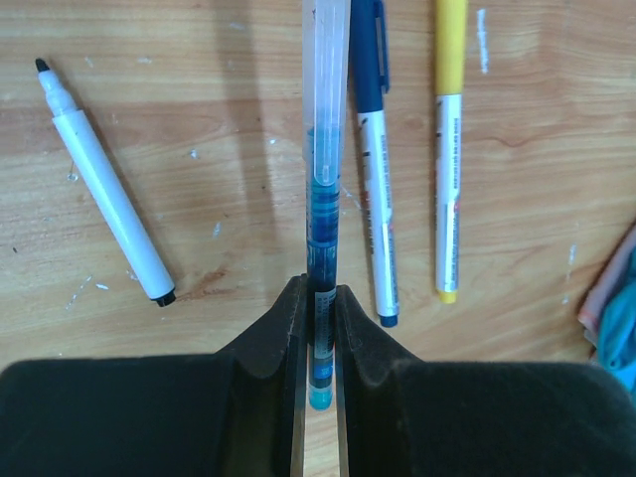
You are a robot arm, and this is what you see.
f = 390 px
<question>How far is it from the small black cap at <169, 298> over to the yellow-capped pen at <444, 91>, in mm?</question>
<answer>I get 137 millimeters.</answer>
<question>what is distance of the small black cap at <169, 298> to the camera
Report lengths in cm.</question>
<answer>About 14.3 centimeters.</answer>
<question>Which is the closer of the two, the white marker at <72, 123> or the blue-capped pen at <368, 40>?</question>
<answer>The white marker.</answer>
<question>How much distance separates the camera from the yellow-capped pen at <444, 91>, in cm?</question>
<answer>Roughly 16.1 centimeters from the viewpoint.</answer>
